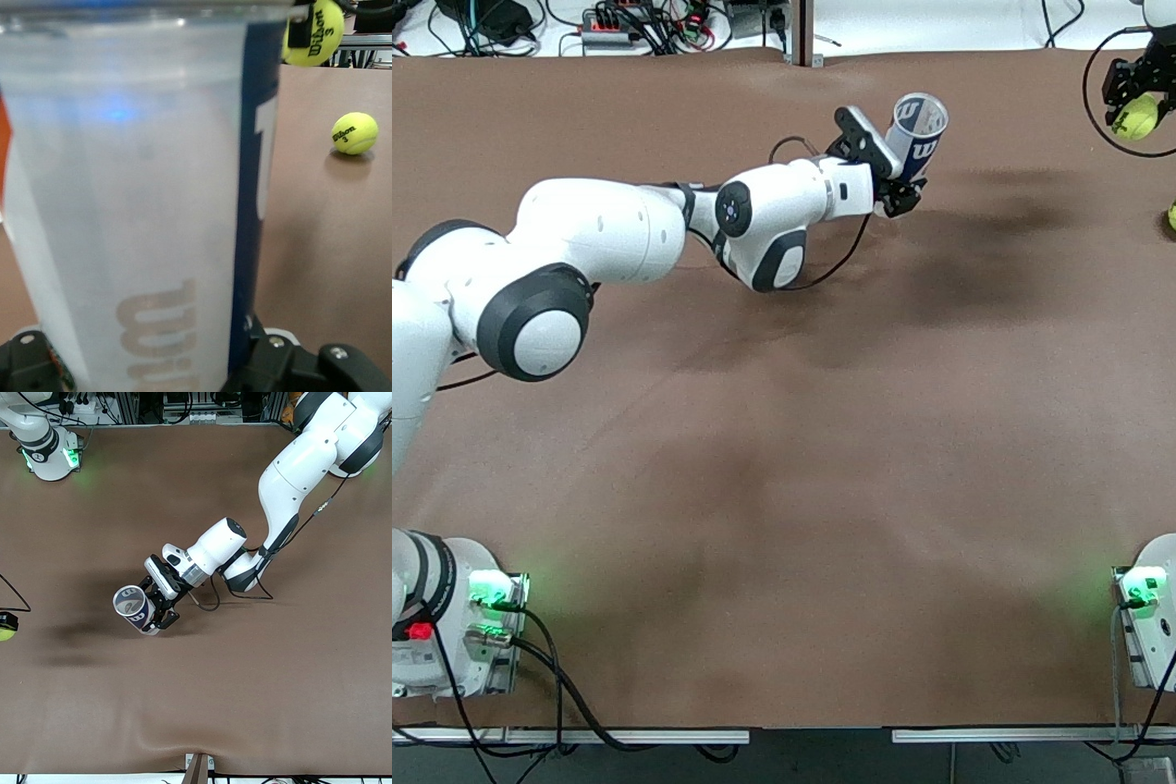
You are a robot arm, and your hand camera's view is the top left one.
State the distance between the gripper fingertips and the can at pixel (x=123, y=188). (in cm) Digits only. 12
